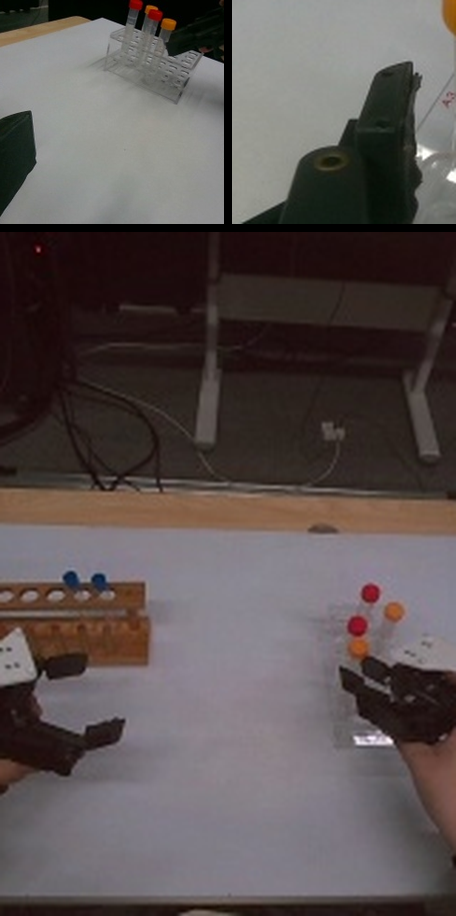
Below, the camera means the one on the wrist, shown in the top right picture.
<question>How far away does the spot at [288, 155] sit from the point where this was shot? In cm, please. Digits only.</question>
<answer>20.4</answer>
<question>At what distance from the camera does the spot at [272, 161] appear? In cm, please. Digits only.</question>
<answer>20.4</answer>
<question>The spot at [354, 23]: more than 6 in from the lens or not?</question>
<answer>yes</answer>
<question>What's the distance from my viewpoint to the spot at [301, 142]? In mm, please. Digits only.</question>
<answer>206</answer>
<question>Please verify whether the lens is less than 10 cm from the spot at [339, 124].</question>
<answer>no</answer>
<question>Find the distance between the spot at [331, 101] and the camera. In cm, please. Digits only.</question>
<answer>21.6</answer>
